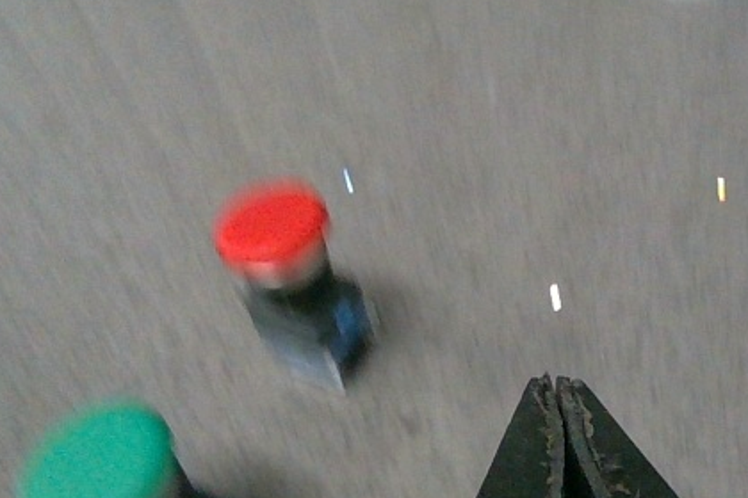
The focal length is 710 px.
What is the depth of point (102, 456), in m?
0.17
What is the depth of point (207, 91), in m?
0.43
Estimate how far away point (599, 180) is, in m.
0.34
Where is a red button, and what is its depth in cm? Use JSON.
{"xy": [271, 223], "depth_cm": 22.5}
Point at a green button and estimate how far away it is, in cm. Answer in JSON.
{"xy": [98, 477], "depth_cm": 17.1}
